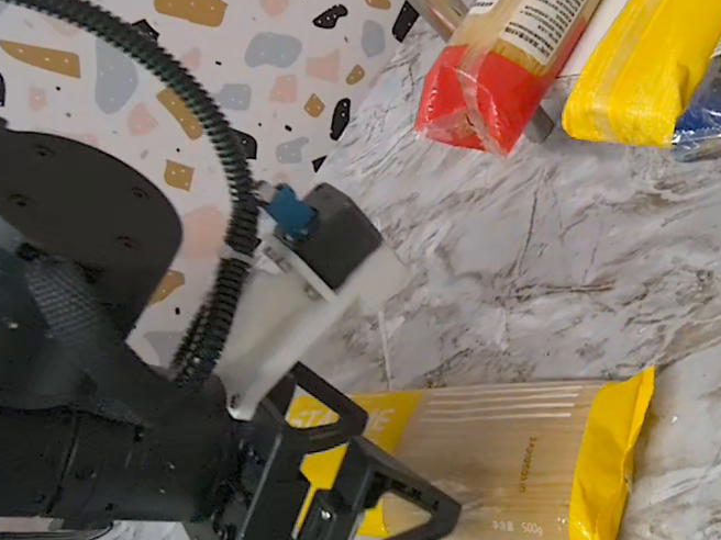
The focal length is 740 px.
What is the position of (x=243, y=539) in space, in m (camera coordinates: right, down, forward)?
(-0.040, 0.096, 0.308)

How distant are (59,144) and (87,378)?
2.74 inches

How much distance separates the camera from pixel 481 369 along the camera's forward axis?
0.459 metres

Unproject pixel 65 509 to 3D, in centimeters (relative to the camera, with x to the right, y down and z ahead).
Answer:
(-9.5, 7.9, 30.2)

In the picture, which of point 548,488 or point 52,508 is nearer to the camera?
point 52,508

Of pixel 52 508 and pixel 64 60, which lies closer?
pixel 52 508

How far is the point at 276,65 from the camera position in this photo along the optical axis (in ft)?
2.816

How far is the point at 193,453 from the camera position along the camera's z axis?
1.034 ft

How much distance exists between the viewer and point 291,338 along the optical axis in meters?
0.324

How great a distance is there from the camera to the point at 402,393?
0.467 m

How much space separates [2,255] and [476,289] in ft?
1.023

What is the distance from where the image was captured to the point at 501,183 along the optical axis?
0.557 meters

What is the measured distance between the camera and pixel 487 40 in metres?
0.453

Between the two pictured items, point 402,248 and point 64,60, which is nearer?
point 402,248

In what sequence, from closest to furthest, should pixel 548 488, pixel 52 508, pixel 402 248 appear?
pixel 52 508, pixel 548 488, pixel 402 248

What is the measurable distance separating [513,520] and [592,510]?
4.1cm

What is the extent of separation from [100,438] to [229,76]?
587 mm

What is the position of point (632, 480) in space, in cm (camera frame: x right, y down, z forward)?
(12.9, 9.6, 33.6)

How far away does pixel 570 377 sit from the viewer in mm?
402

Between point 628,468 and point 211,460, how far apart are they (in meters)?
0.181

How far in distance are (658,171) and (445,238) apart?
18.1 centimetres

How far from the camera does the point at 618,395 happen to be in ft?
1.144

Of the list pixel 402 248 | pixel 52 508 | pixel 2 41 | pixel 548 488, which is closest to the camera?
pixel 52 508
